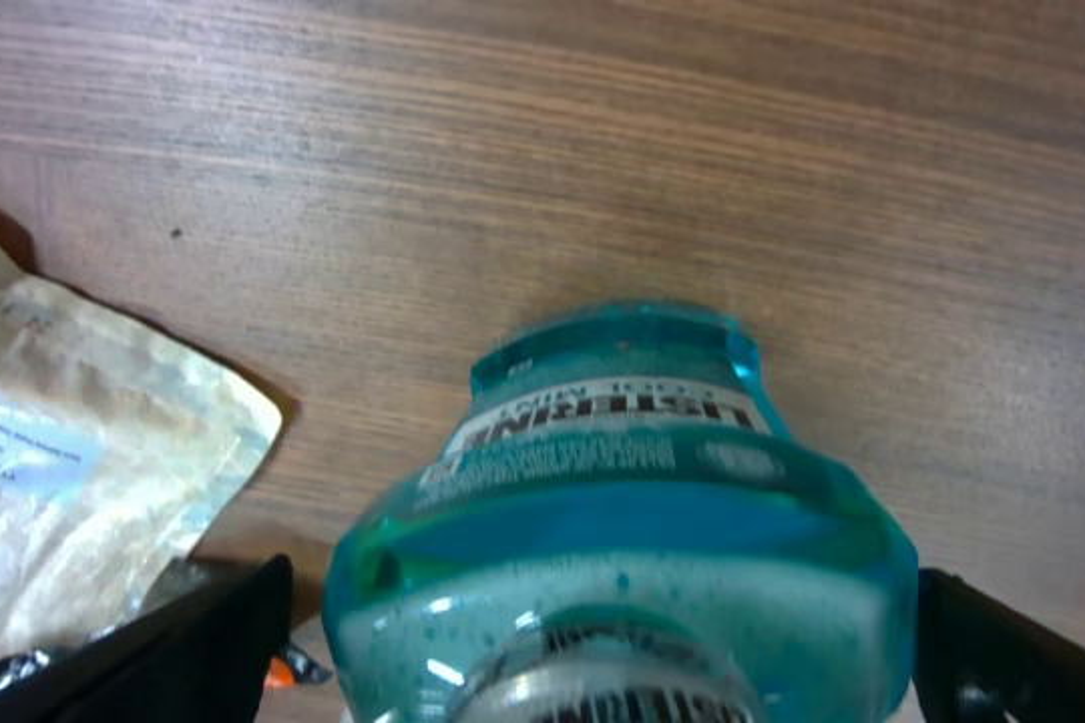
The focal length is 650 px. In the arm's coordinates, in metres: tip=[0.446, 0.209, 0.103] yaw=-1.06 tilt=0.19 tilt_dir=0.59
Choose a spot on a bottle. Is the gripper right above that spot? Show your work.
Bottle: pixel (639, 569)
Where the gripper would land: (597, 384)
Offset right in the picture ≈ 0.006 m
Offset up in the picture ≈ 0.017 m, ignoring height (the point only appears below the landing spot because of the viewpoint)
Picture right, in the arm's axes = (cos(yaw), sin(yaw)) = (cos(-1.06), sin(-1.06)) = (0.489, -0.872)
Picture up, in the arm's axes = (-sin(yaw), cos(yaw)) = (0.872, 0.489)
Move = offset right × picture right + offset up × picture up = 0.006 × (0.489, -0.872) + 0.017 × (0.872, 0.489) = (0.018, 0.003) m
New position = tip + move = (0.446, 0.209) + (0.018, 0.003) = (0.464, 0.212) m
Distance to move = √(0.018² + 0.003²) = 0.018 m
Lined up (within 0.02 m)? 0.018 < 0.02, so yes
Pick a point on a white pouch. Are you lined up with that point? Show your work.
White pouch: pixel (117, 432)
Where the gripper would land: (597, 384)
Offset right in the picture ≈ -0.144 m
Offset up in the picture ≈ -0.012 m
Picture right, in the arm's axes = (cos(yaw), sin(yaw)) = (cos(-1.06), sin(-1.06)) = (0.489, -0.872)
Picture up, in the arm's axes = (-sin(yaw), cos(yaw)) = (0.872, 0.489)
Move = offset right × picture right + offset up × picture up = -0.144 × (0.489, -0.872) + (-0.012) × (0.872, 0.489) = (-0.081, 0.120) m
New position = tip + move = (0.446, 0.209) + (-0.081, 0.120) = (0.365, 0.329) m
Distance to move = √((-0.081)² + 0.120²) = 0.145 m
Lined up (within 0.02 m)? 0.145 ≥ 0.02, so no
